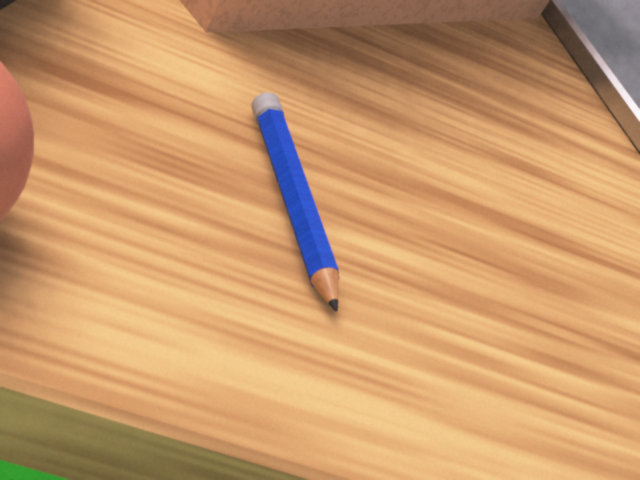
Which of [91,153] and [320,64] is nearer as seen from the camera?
[91,153]

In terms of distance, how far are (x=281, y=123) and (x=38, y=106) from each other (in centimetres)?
7.3

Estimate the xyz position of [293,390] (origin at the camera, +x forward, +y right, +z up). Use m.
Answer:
(0.245, -0.007, -0.037)

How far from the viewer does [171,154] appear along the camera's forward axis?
28.9 centimetres

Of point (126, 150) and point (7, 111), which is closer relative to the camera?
point (7, 111)

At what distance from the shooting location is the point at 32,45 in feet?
0.973

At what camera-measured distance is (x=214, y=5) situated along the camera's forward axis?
33.7 centimetres

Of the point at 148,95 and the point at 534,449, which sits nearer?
the point at 534,449

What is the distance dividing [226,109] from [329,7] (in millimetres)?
80

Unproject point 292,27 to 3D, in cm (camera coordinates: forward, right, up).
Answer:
(36.9, -1.0, 7.8)

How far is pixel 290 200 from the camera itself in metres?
0.287

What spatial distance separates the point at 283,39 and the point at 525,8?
0.501ft

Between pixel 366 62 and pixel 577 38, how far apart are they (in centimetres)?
13.1

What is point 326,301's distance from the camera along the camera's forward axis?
0.268 meters

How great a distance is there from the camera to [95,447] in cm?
22.6

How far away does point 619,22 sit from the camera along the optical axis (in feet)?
1.592

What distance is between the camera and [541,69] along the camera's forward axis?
1.438 feet
